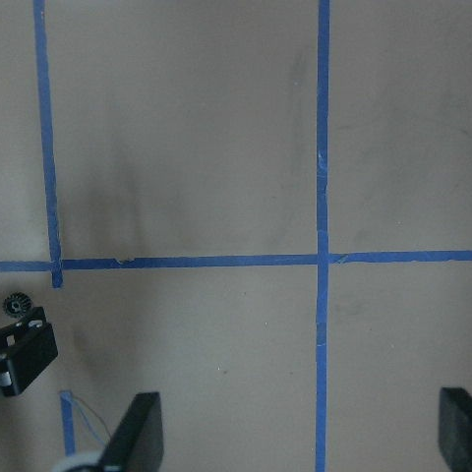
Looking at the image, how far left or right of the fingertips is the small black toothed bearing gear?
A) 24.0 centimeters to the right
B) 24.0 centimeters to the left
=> B
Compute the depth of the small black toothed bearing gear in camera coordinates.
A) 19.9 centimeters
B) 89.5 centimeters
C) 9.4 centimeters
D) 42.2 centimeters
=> D
